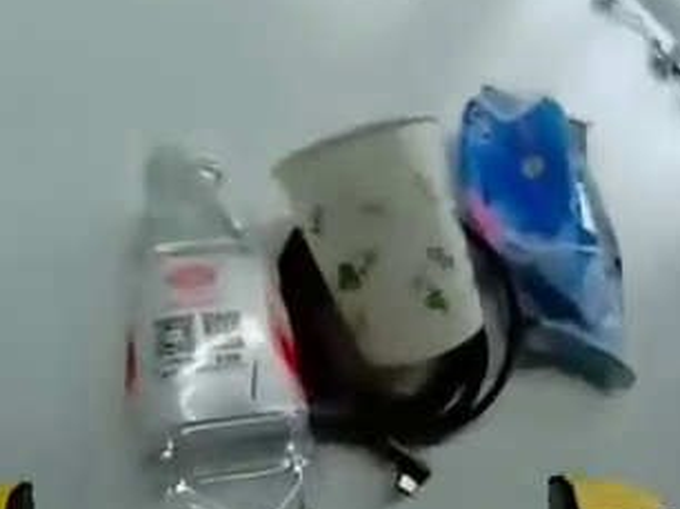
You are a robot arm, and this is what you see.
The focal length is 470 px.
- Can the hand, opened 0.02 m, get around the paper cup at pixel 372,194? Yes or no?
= no
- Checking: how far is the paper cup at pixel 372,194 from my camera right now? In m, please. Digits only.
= 0.148
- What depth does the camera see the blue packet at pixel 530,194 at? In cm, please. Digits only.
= 23.9
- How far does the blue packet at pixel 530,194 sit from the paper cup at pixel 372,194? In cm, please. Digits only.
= 14.8
